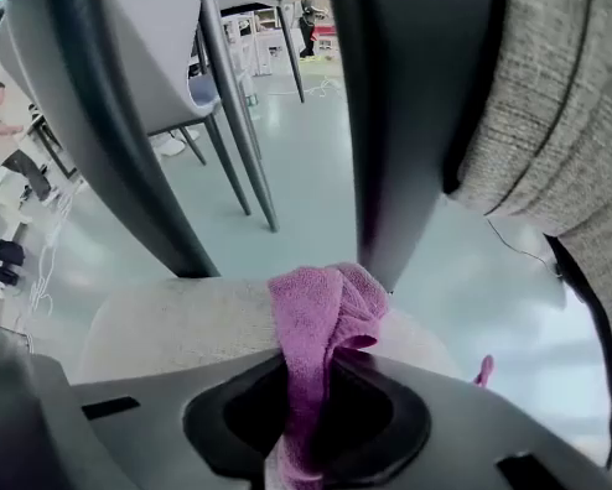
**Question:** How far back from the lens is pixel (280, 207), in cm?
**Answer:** About 73.3 centimetres

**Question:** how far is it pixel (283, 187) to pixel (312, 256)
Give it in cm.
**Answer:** About 35.1 centimetres

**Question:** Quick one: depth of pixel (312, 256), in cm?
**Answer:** About 62.4 centimetres

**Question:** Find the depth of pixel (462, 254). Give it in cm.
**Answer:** About 62.4 centimetres

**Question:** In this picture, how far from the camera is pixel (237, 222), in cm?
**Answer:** About 70.4 centimetres

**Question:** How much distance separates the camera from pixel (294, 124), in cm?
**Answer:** About 106.1 centimetres

